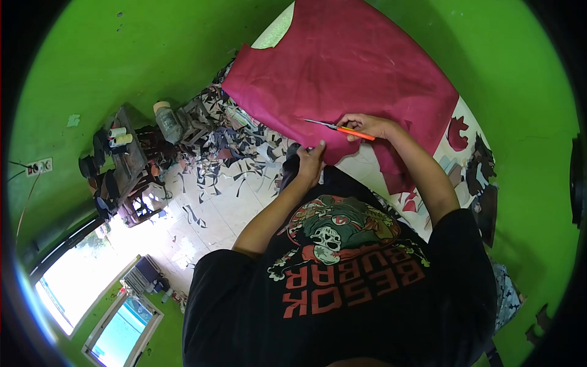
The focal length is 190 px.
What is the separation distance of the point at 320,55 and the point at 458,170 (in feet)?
2.41

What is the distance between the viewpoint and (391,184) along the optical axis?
2.081 feet

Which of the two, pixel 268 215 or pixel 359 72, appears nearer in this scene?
pixel 268 215

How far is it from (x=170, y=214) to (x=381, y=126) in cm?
196.0

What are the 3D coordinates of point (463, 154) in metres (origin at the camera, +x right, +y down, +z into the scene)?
(0.725, -0.118, 0.578)

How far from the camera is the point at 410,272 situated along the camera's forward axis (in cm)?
18.7

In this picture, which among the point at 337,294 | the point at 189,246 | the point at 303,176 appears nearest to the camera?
the point at 337,294

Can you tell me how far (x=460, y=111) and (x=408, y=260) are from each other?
757 millimetres

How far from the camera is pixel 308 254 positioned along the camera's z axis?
258mm

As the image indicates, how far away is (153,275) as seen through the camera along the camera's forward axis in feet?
5.68

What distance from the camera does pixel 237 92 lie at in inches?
22.44

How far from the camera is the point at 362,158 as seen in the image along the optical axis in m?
0.62

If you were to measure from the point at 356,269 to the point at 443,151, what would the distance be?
0.67 meters

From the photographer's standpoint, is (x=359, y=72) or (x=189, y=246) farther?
(x=189, y=246)

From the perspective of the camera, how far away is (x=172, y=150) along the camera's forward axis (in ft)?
3.94

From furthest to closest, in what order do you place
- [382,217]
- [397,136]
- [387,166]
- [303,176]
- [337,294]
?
[387,166] → [303,176] → [397,136] → [382,217] → [337,294]

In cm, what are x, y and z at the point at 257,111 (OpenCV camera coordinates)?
(-13.4, -23.2, 58.6)

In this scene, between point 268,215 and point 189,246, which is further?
point 189,246

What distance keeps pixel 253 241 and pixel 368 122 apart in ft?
1.34

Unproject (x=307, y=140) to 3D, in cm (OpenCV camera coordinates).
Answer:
(2.8, -12.6, 57.5)

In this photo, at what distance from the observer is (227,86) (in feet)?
1.85

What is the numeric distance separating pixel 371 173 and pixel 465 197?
51.1 cm

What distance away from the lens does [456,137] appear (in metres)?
0.56
